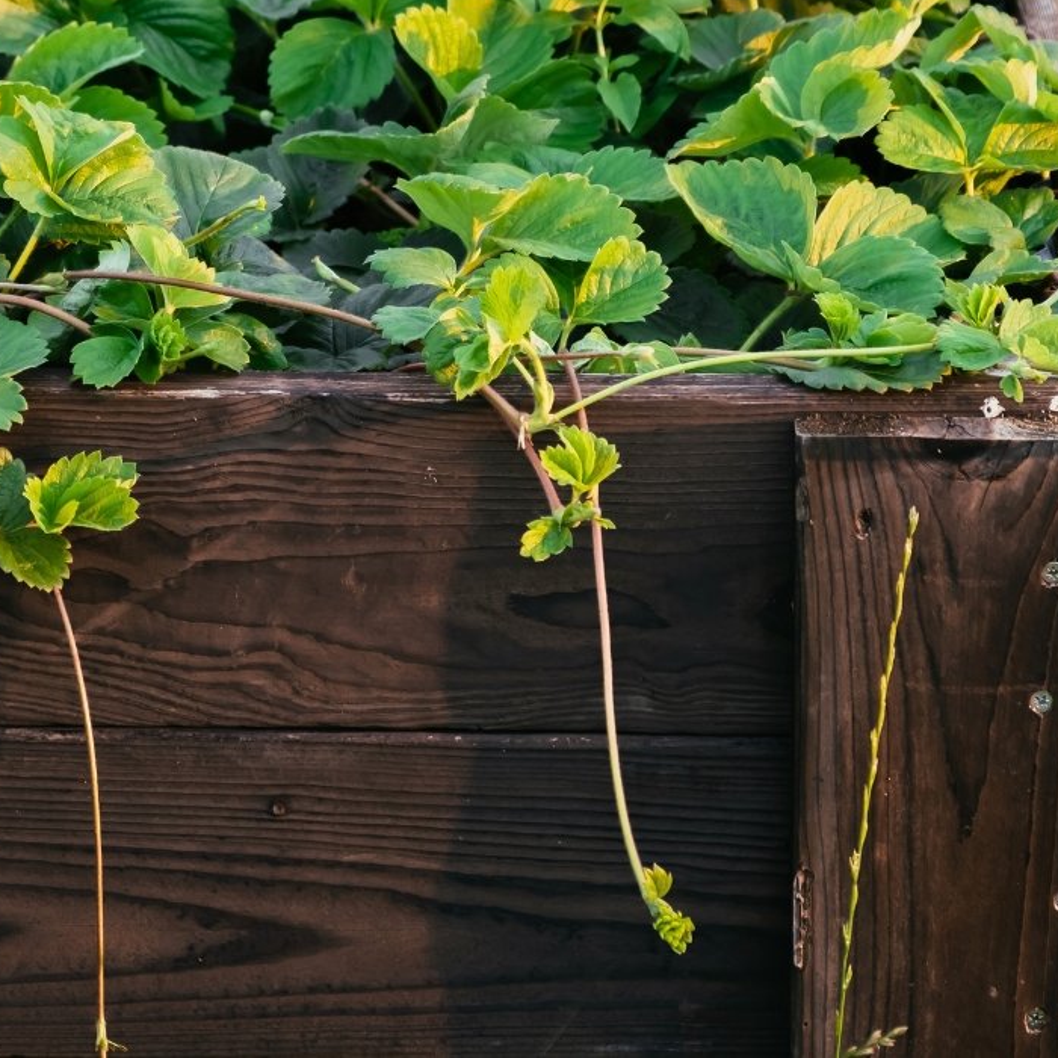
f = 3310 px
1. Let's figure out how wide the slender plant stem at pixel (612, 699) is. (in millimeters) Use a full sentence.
To grasp the slender plant stem at pixel (612, 699), the gripper must open about 3 mm.
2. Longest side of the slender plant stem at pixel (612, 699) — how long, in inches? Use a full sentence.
Measured end to end, the slender plant stem at pixel (612, 699) is approximately 10.0 in.
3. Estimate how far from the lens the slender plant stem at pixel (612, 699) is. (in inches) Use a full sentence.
The z-distance from the camera to the slender plant stem at pixel (612, 699) is 57.6 in.
